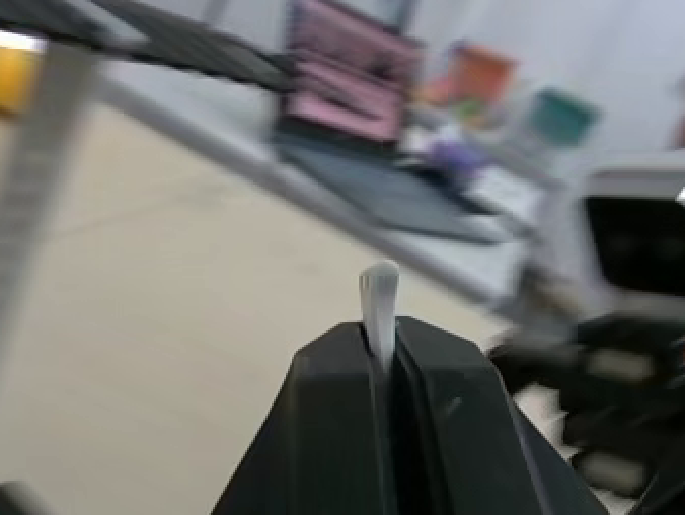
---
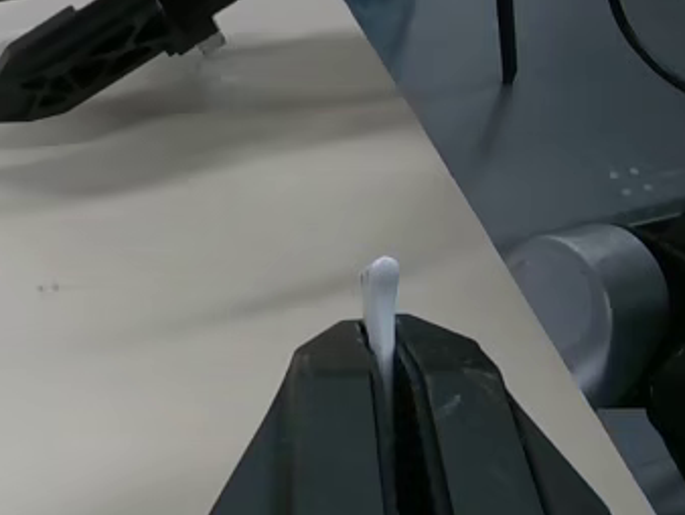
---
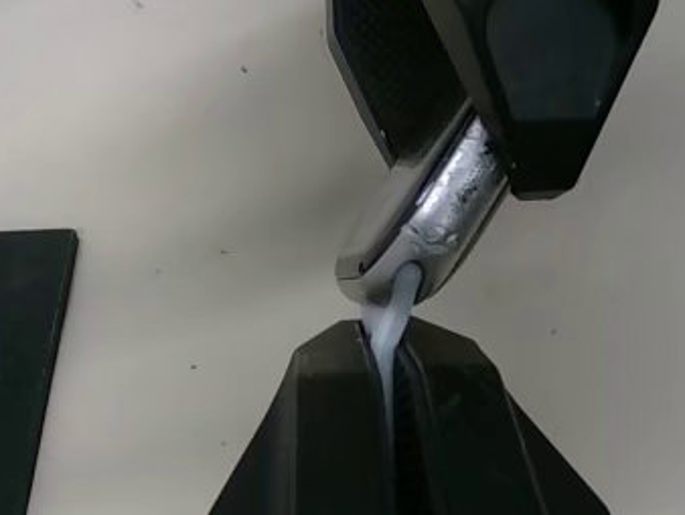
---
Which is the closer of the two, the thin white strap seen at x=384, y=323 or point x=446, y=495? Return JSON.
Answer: {"answer": "point x=446, y=495"}
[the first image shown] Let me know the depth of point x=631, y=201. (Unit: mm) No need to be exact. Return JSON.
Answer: {"answer_mm": 260}
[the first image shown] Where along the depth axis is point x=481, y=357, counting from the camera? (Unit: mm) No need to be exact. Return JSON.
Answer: {"answer_mm": 80}
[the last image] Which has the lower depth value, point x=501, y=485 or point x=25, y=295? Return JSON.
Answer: {"answer": "point x=501, y=485"}
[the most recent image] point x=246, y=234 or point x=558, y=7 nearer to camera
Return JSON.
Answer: {"answer": "point x=558, y=7"}
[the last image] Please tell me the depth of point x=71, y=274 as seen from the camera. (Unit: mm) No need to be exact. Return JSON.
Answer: {"answer_mm": 204}
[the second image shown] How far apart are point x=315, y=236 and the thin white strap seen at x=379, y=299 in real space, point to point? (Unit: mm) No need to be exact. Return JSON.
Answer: {"answer_mm": 180}
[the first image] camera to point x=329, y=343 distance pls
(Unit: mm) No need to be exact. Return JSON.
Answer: {"answer_mm": 83}
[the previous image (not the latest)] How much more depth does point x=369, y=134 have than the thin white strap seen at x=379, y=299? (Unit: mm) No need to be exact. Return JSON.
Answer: {"answer_mm": 218}
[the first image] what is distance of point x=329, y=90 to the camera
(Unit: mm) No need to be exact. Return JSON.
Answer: {"answer_mm": 1061}
